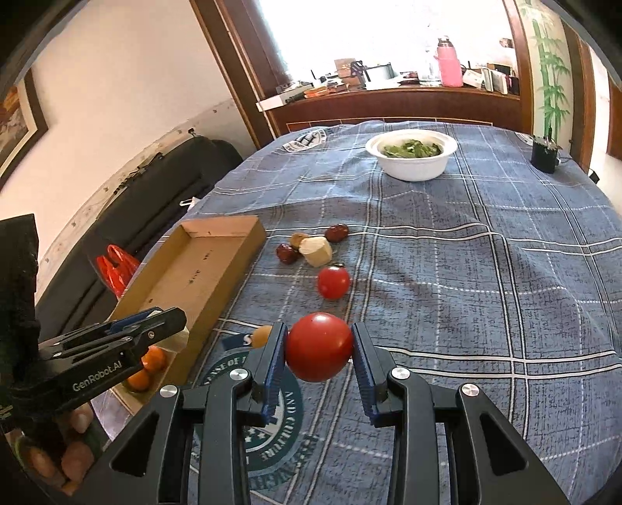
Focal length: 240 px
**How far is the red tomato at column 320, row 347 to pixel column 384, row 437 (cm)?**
10.8

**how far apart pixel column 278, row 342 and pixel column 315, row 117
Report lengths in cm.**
108.6

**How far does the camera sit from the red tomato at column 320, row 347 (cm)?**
10.1

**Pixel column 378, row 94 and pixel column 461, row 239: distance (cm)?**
72.1

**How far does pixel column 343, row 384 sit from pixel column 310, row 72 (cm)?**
123.5

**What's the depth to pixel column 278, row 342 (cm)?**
9.8

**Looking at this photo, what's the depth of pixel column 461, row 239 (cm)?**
23.7

